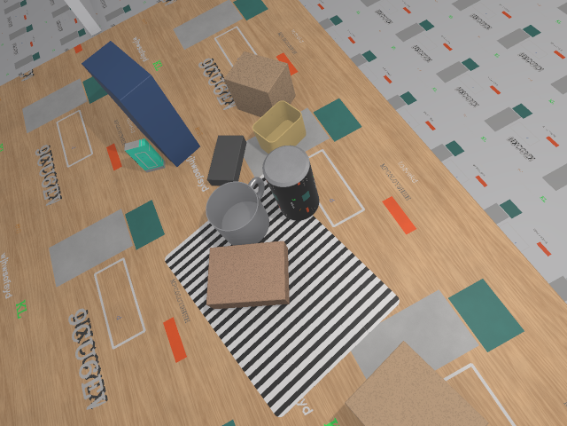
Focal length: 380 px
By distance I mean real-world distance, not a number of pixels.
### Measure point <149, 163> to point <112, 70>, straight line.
6.8 inches

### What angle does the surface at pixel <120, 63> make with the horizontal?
0°

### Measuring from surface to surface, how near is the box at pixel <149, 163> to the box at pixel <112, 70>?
0.3 inches

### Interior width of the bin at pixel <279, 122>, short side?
2.1 inches

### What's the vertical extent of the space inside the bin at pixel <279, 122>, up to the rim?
2.0 inches

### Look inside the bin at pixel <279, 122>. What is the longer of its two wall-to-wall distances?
2.9 inches

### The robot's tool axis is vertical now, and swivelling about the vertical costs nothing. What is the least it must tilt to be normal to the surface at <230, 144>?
0°

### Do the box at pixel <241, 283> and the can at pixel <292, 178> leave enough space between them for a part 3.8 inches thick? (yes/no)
no

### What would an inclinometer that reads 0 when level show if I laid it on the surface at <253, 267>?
0°

